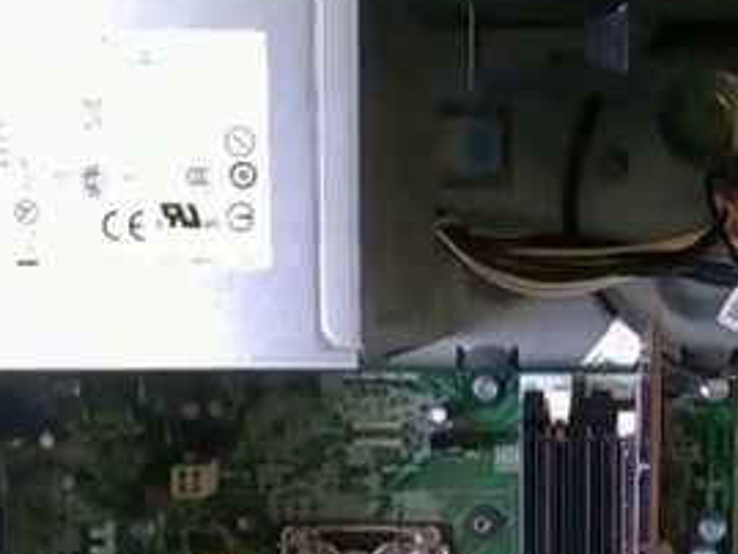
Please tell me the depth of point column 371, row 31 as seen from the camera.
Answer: 219 mm
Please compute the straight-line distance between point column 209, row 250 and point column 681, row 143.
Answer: 189 mm
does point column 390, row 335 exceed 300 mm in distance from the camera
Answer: No
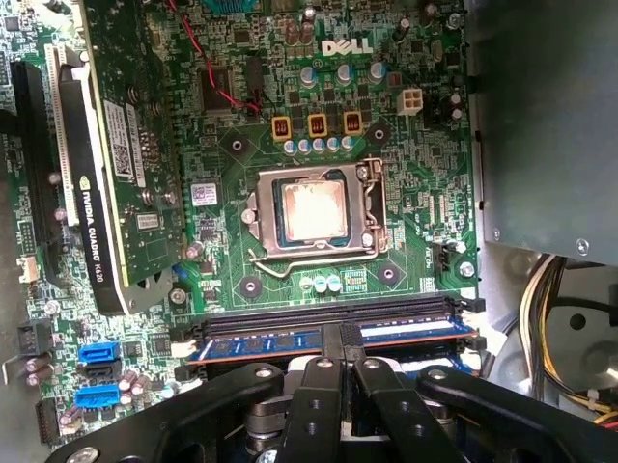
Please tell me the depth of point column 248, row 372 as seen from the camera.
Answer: 114 mm
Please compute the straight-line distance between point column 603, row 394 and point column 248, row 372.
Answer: 208 mm
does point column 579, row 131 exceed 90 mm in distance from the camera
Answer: Yes
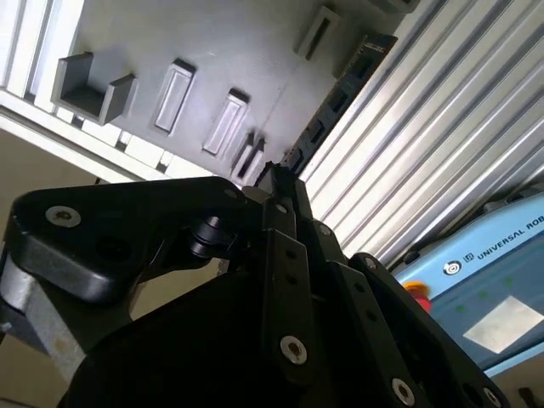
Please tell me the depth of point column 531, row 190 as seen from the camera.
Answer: 306 mm
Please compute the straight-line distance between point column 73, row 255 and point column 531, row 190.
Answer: 369 mm
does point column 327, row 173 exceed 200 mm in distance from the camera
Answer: Yes
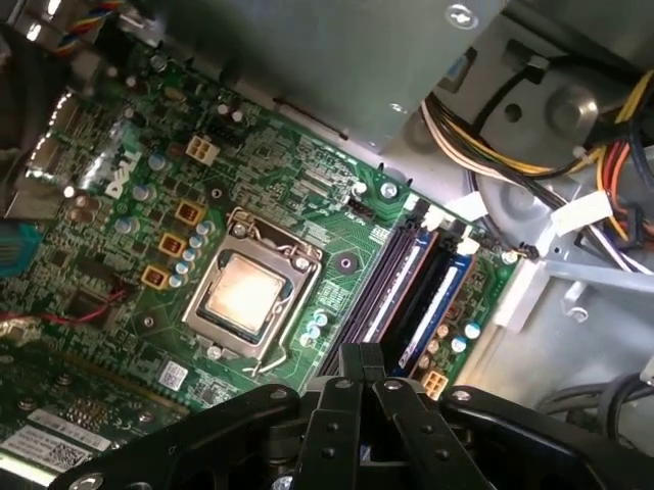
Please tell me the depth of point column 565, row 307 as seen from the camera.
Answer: 201 mm
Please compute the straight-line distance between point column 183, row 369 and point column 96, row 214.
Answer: 91 mm
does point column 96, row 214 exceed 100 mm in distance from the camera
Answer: Yes
